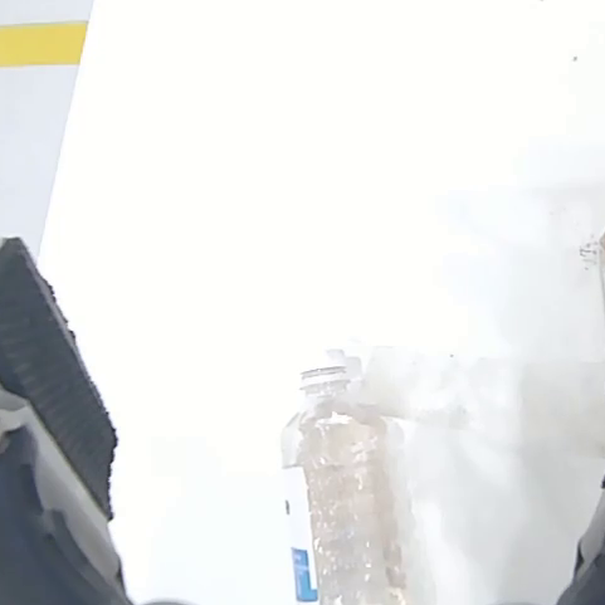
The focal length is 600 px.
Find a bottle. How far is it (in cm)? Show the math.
Pixel: (352, 599)
Opposite edges: (288, 509), (398, 495)
Apparent size = sqrt((398 - 288)**2 + (509 - 495)**2) = 111 px
Actual size ~ 7.0 cm
Depth = focal length * actual size / apparent size = 600 * 7.0 / 111 = 37.8 cm
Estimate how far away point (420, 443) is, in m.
0.383
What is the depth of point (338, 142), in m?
0.438
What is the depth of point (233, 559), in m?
0.386
